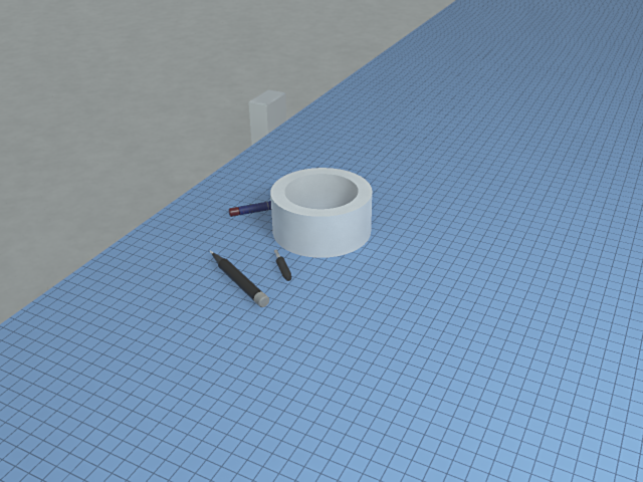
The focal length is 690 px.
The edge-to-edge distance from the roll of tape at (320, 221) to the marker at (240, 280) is 2.4 inches.
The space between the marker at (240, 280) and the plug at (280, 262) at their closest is 1.2 inches.
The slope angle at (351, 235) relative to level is 90 degrees.
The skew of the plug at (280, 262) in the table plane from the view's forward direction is 17 degrees.
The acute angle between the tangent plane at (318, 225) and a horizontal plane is 90 degrees.
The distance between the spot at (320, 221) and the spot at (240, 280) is 3.8 inches.
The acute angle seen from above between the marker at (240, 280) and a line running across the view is 55 degrees.
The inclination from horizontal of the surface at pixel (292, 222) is 90 degrees.
